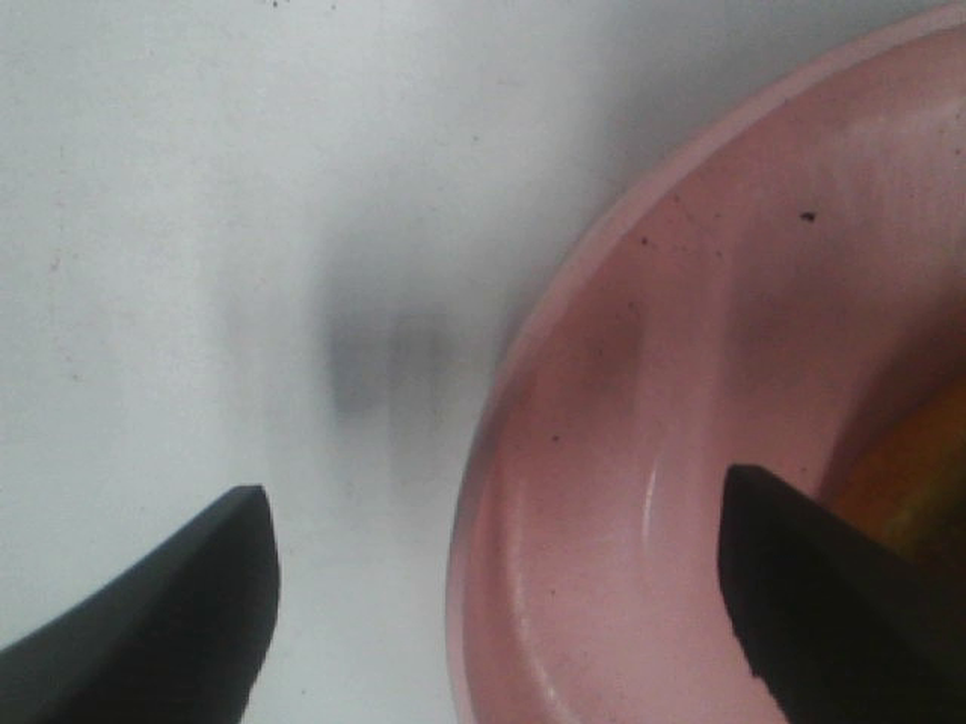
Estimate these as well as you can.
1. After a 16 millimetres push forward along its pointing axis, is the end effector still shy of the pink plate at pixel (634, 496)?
Yes
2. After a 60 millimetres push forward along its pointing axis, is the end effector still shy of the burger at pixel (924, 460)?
No
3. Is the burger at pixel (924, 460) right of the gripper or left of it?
Right
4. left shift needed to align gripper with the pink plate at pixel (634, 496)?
No
